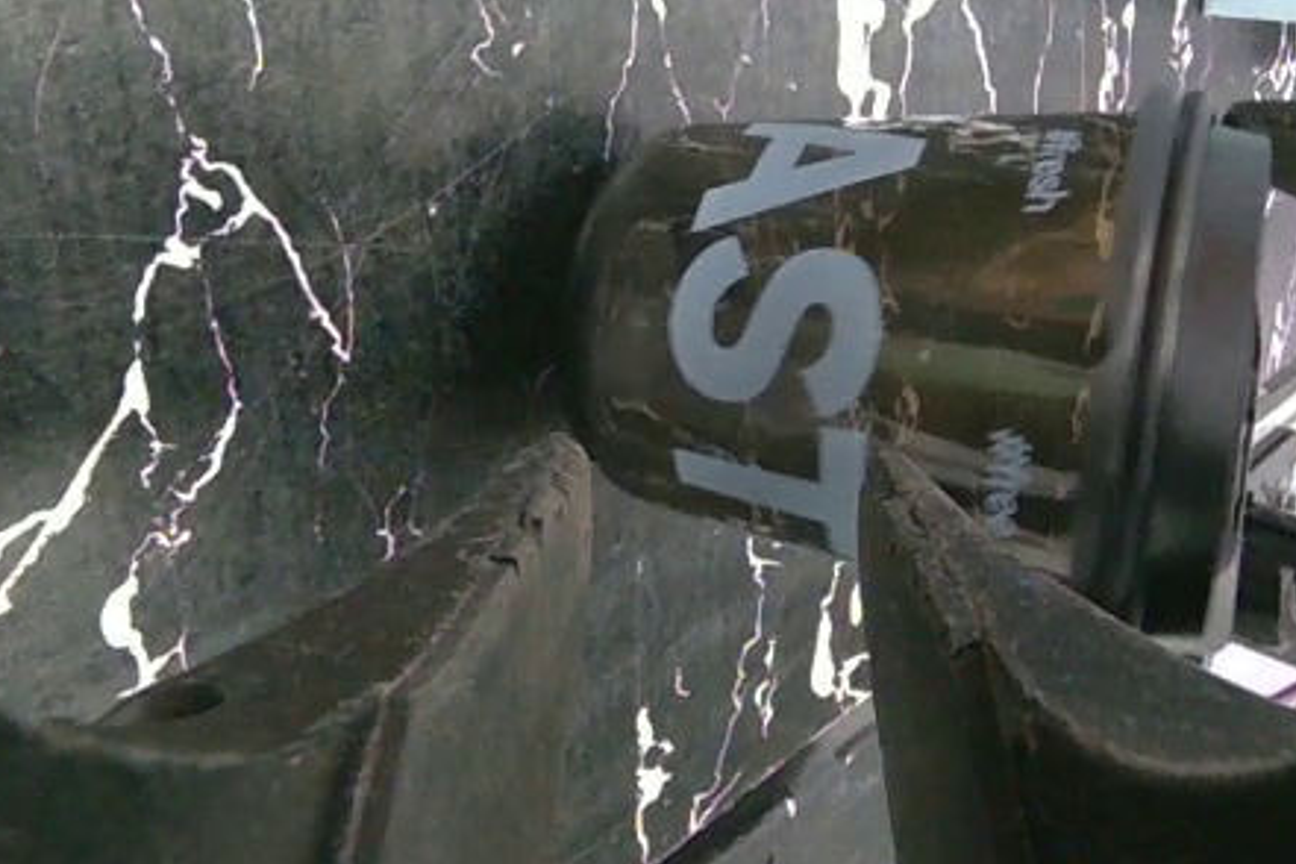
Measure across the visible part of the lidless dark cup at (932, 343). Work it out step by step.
Physical size ≈ 9.8 cm
Opposite edges: (573, 307), (1254, 377)
Apparent size = sqrt((1254 - 573)^2 + (377 - 307)^2) = 685 px
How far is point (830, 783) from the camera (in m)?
0.354
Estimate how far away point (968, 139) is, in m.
0.183
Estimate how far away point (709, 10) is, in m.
0.238
